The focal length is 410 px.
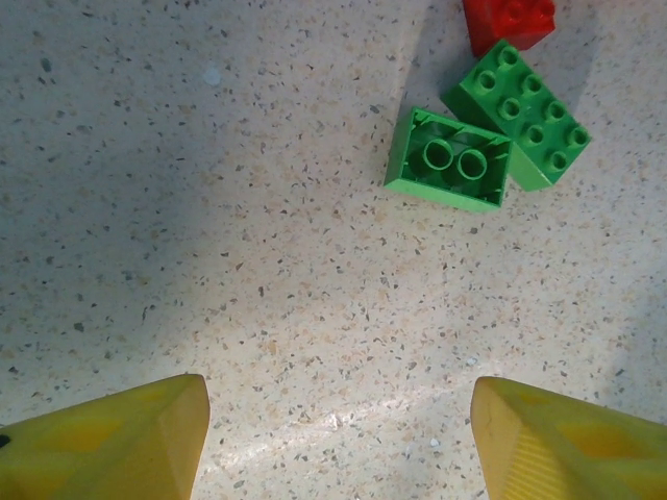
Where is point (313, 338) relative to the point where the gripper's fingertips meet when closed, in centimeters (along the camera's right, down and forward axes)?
(-1.0, 0.5, 8.5)

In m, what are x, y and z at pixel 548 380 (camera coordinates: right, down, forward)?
(0.108, 0.066, 0.201)

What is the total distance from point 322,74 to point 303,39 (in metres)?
0.02

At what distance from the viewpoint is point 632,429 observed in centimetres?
6.6

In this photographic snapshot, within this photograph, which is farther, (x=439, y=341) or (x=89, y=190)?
(x=439, y=341)

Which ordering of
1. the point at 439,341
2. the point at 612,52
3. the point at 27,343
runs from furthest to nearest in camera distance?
the point at 612,52, the point at 439,341, the point at 27,343

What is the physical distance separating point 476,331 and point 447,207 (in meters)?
0.06

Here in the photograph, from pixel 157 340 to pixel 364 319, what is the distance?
0.288ft

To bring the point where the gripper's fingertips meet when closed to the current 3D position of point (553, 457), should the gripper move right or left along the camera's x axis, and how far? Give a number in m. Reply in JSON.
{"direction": "right", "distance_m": 0.031}

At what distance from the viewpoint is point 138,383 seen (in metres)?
0.16

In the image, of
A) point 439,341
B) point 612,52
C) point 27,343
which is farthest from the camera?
point 612,52

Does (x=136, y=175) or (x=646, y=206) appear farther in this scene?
(x=646, y=206)

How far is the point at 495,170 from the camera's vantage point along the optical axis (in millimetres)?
178

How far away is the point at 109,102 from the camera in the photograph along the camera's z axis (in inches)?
6.47

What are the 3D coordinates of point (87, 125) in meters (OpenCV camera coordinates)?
(-0.100, -0.050, 0.162)

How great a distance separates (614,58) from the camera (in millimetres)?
213

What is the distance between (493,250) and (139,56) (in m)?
0.18

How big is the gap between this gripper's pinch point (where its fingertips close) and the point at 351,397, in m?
0.09

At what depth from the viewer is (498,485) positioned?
8.0 cm

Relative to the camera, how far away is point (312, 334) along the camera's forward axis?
0.18 m

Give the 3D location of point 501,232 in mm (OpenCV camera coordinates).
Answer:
(82, -8, 198)

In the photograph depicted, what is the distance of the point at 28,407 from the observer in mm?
156

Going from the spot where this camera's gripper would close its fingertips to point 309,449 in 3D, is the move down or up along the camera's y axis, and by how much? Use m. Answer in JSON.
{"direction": "down", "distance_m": 0.053}

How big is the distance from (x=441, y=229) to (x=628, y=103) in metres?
0.13

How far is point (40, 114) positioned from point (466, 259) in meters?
0.19

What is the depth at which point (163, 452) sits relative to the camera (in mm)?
72

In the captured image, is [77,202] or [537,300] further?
[537,300]
